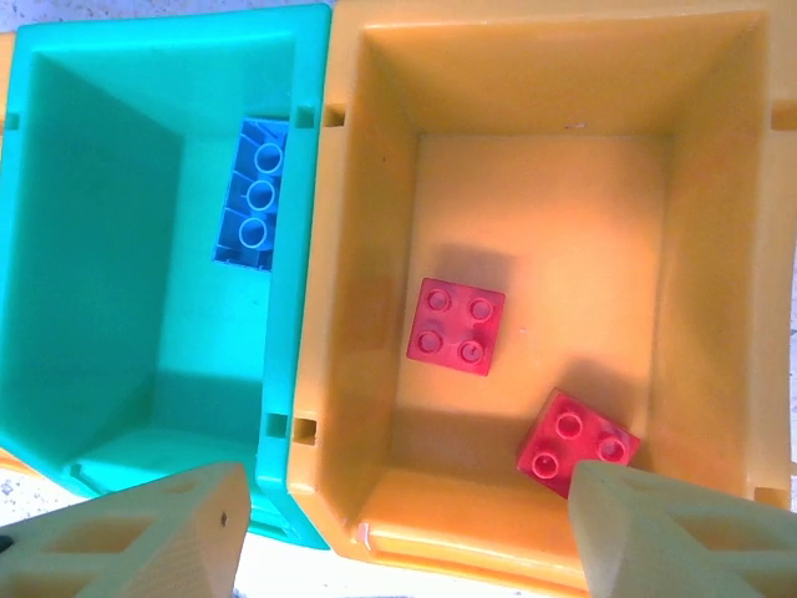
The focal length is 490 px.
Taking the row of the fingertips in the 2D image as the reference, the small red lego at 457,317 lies above it.
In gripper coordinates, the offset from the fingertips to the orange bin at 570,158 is 7 centimeters right, 4 centimeters up and 13 centimeters forward.
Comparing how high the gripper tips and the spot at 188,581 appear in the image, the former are higher.
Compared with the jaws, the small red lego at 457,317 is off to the right.
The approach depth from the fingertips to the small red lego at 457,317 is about 9 centimeters.
